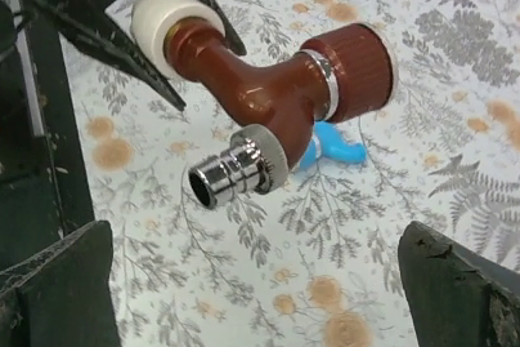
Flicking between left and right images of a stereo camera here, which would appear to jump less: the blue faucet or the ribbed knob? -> the blue faucet
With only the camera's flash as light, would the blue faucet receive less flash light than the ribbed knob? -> yes
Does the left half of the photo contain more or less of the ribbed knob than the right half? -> less
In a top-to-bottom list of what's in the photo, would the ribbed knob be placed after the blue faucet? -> no
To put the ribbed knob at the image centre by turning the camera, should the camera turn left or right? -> right
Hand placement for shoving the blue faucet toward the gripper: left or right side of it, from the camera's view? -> right
